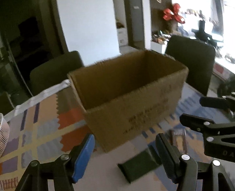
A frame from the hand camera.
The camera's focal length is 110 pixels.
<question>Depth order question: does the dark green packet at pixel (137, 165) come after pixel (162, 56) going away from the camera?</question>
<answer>No.</answer>
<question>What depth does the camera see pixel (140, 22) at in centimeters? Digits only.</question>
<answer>269.2</answer>
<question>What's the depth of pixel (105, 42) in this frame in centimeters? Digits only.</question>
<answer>127.8</answer>
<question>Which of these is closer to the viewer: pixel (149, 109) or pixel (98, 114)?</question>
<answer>pixel (98, 114)</answer>
